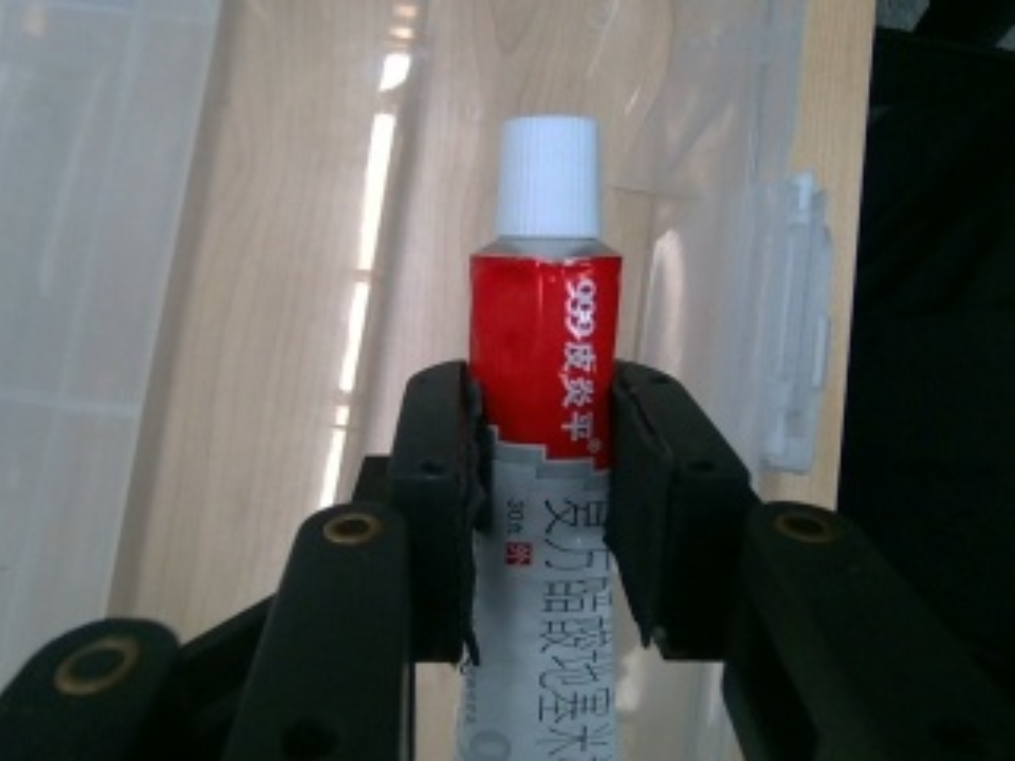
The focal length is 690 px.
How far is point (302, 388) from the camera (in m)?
0.245
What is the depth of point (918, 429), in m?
0.249
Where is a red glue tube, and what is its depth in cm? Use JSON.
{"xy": [537, 699], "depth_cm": 10.3}
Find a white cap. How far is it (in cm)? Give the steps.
Location: (547, 166)
Endpoints: (547, 118), (547, 236)
Size in pixels = 236 - 118 = 118 px
True size: about 1.6 cm
Depth = focal length * true size / size in pixels = 690 * 1.6 / 118 = 9.4 cm
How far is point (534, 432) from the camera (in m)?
0.098
